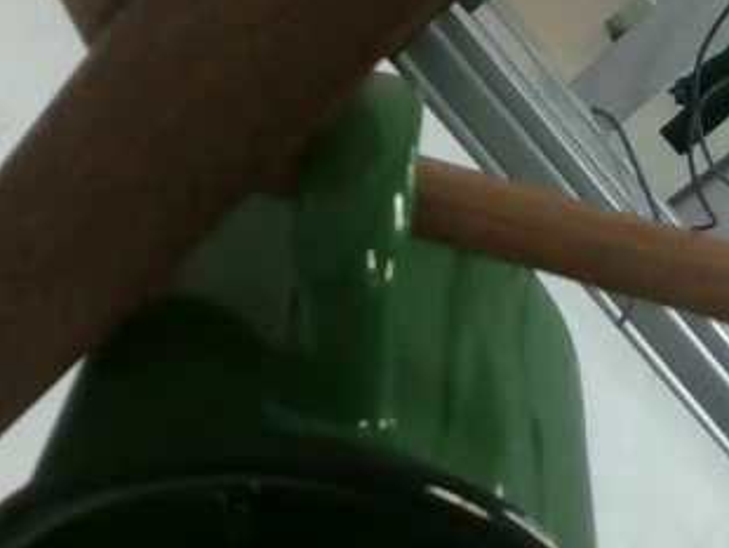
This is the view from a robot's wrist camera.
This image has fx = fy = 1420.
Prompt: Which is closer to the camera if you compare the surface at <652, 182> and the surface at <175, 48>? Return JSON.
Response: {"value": "surface at <175, 48>"}

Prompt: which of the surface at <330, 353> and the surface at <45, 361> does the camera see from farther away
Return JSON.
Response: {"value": "surface at <45, 361>"}

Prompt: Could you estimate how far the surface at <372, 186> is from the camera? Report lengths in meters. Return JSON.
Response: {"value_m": 0.151}

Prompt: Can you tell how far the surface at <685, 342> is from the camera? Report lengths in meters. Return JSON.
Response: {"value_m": 0.925}

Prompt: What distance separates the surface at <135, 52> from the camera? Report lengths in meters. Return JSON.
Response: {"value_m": 0.152}

